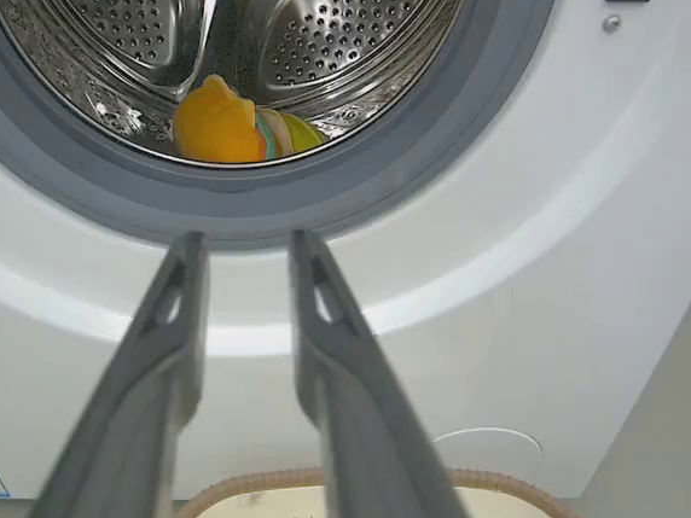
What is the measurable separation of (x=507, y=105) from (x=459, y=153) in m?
0.037

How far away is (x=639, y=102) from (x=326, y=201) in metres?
0.183

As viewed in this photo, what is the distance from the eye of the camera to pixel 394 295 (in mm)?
420

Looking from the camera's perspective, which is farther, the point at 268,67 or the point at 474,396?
the point at 268,67

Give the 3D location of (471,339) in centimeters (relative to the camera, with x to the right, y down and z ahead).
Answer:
(8.5, 5.6, 42.9)

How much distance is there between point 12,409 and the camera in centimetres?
44.5

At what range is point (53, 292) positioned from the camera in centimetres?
39.3

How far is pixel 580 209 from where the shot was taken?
0.370 metres

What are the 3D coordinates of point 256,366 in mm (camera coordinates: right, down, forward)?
(-66, 78, 431)

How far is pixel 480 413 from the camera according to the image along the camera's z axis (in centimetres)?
48.7

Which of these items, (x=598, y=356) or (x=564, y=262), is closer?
(x=564, y=262)

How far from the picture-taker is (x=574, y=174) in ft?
1.213

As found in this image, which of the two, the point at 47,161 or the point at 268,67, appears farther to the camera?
the point at 268,67

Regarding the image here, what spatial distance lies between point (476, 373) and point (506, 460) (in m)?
0.125

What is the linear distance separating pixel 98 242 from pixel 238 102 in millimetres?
193

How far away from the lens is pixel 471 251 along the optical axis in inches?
15.84

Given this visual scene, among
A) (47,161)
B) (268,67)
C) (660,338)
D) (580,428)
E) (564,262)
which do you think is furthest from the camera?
(268,67)

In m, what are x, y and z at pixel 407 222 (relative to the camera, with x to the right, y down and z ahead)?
(0.038, -0.023, 0.387)

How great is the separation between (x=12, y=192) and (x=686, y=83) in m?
0.388

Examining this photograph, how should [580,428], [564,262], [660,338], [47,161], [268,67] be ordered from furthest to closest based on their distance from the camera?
1. [268,67]
2. [580,428]
3. [660,338]
4. [564,262]
5. [47,161]

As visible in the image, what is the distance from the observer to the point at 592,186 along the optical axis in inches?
14.37

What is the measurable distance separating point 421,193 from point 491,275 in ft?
0.237

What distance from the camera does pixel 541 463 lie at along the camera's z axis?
54.2cm
